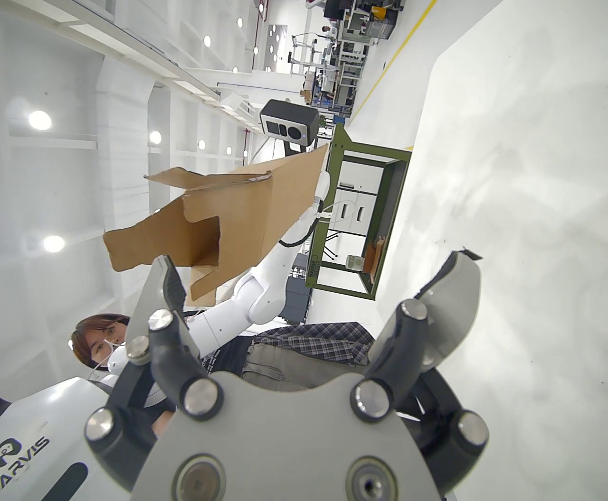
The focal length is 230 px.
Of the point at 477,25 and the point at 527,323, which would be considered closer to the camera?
the point at 527,323

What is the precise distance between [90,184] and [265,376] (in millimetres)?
4575

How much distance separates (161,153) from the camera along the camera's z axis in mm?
4536

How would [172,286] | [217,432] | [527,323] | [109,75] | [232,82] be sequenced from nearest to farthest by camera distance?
[217,432], [172,286], [527,323], [109,75], [232,82]

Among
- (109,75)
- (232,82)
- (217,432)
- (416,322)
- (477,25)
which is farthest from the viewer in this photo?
(232,82)

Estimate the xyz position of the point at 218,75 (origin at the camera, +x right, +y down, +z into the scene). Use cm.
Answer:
(-173.6, -351.3, 482.3)

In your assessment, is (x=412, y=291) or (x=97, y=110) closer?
(x=412, y=291)

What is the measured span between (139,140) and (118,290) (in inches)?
108.30

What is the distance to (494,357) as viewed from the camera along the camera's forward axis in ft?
0.736

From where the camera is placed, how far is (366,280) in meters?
1.159

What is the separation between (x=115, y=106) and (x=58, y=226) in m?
2.129

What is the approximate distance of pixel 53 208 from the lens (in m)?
3.112

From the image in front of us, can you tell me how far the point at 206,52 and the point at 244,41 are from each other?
145.7 cm

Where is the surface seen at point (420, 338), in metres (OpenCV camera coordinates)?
(0.040, 0.033, 0.072)

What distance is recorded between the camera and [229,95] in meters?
4.996

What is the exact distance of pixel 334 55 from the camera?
13.767 ft

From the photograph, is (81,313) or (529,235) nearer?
(529,235)

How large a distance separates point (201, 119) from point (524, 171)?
20.839 ft

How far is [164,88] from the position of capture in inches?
171.30

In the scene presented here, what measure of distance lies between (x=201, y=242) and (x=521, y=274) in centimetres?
31.3

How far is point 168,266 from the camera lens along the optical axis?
109 mm

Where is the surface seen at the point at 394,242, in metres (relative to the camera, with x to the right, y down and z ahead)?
(0.235, 0.014, 0.554)

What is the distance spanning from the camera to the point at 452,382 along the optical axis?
0.280 m
